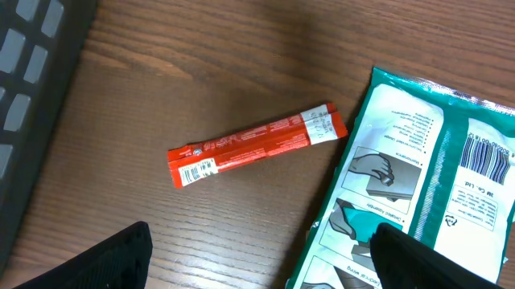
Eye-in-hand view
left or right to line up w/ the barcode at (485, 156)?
right
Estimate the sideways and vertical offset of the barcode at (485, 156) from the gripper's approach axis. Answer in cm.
17.8 right and 2.6 down
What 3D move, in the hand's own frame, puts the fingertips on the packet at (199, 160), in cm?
5.1 left, 3.9 down and 12.5 forward
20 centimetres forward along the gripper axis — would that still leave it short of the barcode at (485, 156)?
no
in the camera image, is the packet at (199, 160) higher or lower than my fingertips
higher
